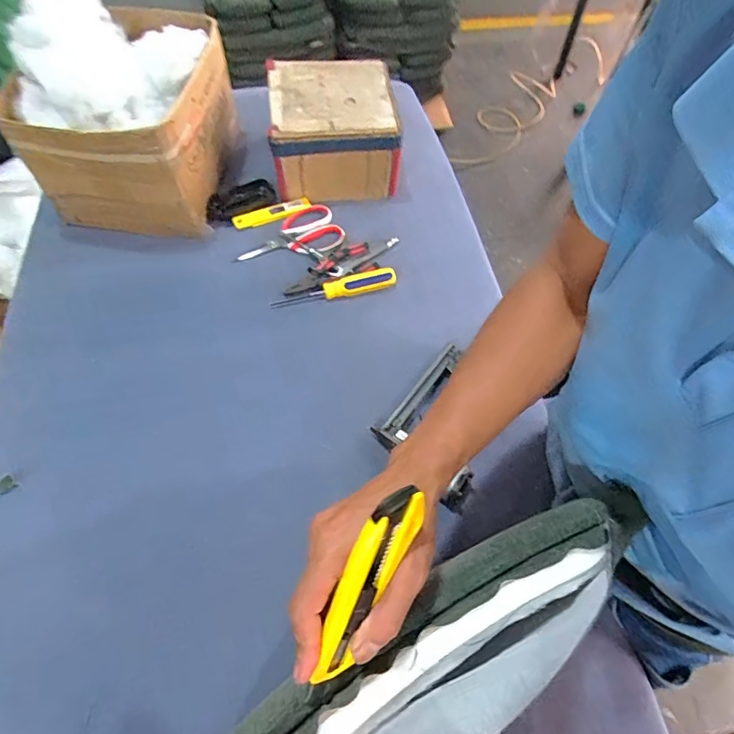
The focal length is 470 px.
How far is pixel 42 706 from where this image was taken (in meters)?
0.500

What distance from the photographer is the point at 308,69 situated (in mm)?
801

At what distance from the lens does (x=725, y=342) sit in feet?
0.739

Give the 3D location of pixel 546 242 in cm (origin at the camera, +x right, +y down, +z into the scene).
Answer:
(67.1, -46.4, 174.9)

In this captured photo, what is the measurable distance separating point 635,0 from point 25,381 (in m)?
2.085

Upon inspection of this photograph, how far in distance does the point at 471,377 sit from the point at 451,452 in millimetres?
61

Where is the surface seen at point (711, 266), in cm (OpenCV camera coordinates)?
(16.3, -4.8, 22.1)

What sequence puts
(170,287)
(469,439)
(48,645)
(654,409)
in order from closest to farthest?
(654,409)
(469,439)
(48,645)
(170,287)

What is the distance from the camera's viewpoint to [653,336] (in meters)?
0.275

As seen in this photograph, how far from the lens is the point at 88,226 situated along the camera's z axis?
80.7cm

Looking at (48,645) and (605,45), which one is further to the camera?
(605,45)

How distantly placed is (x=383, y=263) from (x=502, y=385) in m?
0.441

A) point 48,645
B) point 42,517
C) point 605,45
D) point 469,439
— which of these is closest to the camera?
point 469,439

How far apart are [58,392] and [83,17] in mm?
577

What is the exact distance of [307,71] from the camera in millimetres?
802

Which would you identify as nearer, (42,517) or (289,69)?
(42,517)

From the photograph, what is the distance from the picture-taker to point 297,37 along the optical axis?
160.2 cm

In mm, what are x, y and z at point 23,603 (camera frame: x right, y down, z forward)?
(-398, 275, 543)

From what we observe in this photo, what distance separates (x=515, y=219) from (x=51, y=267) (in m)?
1.669

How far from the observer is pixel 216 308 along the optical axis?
2.454ft

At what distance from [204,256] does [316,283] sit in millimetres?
202

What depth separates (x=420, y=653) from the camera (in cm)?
32.3

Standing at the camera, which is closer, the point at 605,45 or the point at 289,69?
the point at 289,69
